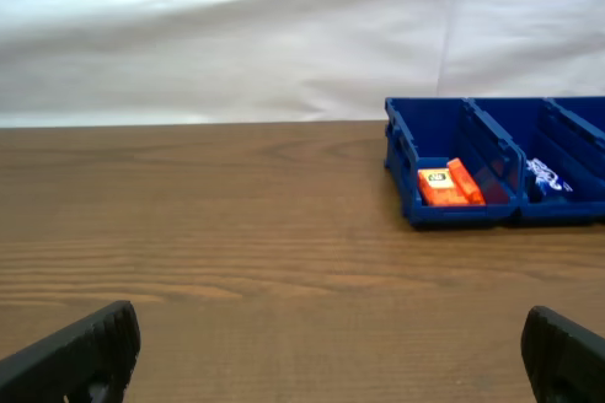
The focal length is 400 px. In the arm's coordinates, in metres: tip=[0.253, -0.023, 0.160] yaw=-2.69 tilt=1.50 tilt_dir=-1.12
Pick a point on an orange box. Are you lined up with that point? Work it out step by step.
Orange box: pixel (442, 193)
Going straight down, the gripper lands: below the image
Offset right in the image ≈ 0.102 m
Offset up in the image ≈ 0.273 m
Image right, in the arm's axes = (cos(yaw), sin(yaw)) = (cos(-2.69), sin(-2.69)) = (-0.900, -0.436)
Image up, in the arm's axes = (-sin(yaw), cos(yaw)) = (0.436, -0.900)
Move = offset right × image right + offset up × image up = 0.102 × (-0.900, -0.436) + 0.273 × (0.436, -0.900) = (0.027, -0.290) m
New position = tip + move = (0.253, -0.023) + (0.027, -0.290) = (0.280, -0.313) m
Distance to move = √(0.027² + (-0.290)²) = 0.291 m
Lined up (within 0.02 m)? 0.291 ≥ 0.02, so no
